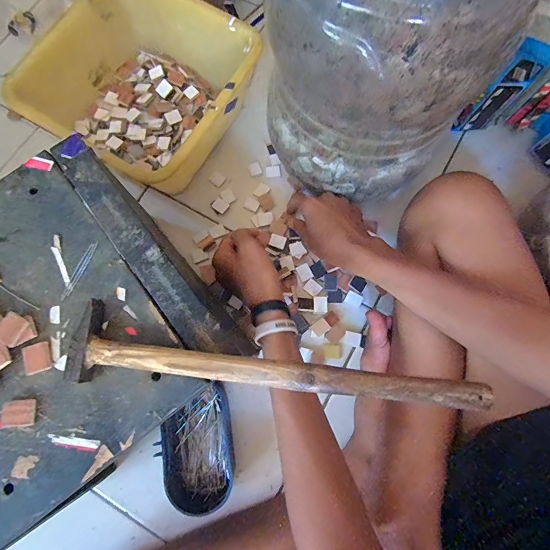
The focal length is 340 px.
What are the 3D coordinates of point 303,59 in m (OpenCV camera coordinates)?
(0.025, -0.187, 0.298)

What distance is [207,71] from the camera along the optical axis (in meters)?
0.567

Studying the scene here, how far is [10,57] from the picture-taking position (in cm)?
61.4

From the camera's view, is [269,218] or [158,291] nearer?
[158,291]

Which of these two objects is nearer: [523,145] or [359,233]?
[359,233]

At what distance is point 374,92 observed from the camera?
288mm

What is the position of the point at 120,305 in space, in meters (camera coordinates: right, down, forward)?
(-0.135, 0.027, 0.301)

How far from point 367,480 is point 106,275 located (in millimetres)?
351

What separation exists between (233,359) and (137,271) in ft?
0.391

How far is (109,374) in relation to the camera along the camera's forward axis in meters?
0.288

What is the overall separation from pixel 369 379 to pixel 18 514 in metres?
0.294

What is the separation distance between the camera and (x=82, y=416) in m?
0.283

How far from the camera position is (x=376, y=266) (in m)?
0.394

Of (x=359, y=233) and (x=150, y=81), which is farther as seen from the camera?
(x=150, y=81)

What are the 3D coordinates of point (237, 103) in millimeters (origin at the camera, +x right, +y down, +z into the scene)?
(-57, -263, 527)

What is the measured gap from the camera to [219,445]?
0.451 meters

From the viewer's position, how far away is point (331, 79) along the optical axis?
29.4cm

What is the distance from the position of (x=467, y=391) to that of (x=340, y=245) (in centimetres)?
21.1

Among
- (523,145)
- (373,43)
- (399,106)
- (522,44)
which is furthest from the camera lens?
(523,145)

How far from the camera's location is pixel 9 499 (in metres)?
0.269

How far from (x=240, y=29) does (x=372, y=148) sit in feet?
0.889

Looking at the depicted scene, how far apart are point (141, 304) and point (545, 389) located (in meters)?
0.371

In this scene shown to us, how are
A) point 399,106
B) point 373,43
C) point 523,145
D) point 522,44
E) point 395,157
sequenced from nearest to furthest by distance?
point 373,43 < point 399,106 < point 395,157 < point 522,44 < point 523,145
